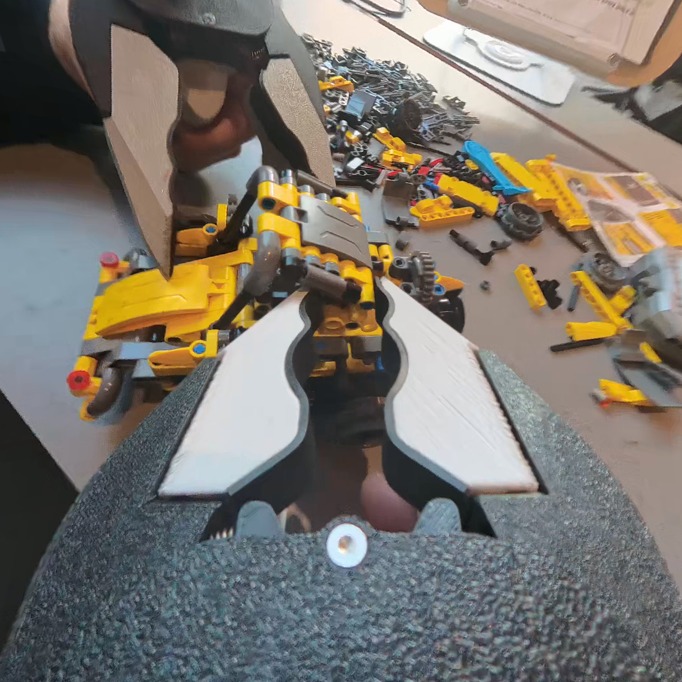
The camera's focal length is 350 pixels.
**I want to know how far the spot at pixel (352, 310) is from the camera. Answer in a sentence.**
The camera is separated from the spot at pixel (352, 310) by 5.5 in.

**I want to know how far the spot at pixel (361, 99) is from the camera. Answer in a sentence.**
The camera is separated from the spot at pixel (361, 99) by 13.2 in.

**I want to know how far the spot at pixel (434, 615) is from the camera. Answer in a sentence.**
The camera is separated from the spot at pixel (434, 615) by 1.9 in.

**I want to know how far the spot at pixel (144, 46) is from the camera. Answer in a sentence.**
The camera is separated from the spot at pixel (144, 46) by 5.7 in.

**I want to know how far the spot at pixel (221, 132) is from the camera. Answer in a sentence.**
The camera is separated from the spot at pixel (221, 132) by 8.0 in.

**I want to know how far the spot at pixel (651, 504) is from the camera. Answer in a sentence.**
The camera is separated from the spot at pixel (651, 504) by 8.0 in.

